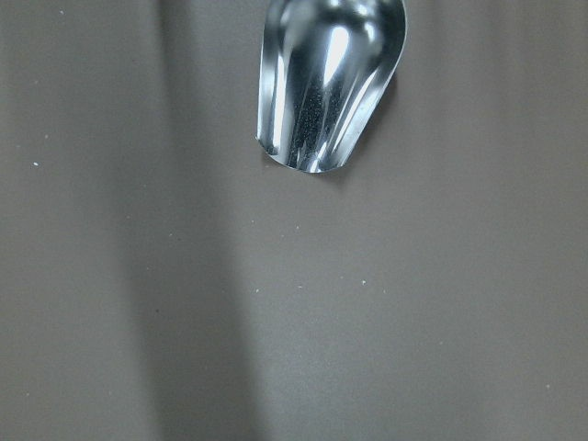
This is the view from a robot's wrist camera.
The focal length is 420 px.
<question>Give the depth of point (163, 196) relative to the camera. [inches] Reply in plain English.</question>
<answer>From the lens, point (163, 196) is about 13.2 in away.</answer>
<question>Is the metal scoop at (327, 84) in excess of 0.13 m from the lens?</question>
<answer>yes</answer>
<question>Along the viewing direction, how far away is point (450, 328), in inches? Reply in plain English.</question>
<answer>In this image, the depth of point (450, 328) is roughly 13.5 in.</answer>
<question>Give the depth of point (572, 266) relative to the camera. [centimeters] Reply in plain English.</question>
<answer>The distance from the camera to point (572, 266) is 33.9 cm.</answer>
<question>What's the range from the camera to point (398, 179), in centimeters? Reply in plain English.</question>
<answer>Measured from the camera, point (398, 179) is 33.3 cm away.</answer>
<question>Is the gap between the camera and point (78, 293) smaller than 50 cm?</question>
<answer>yes</answer>
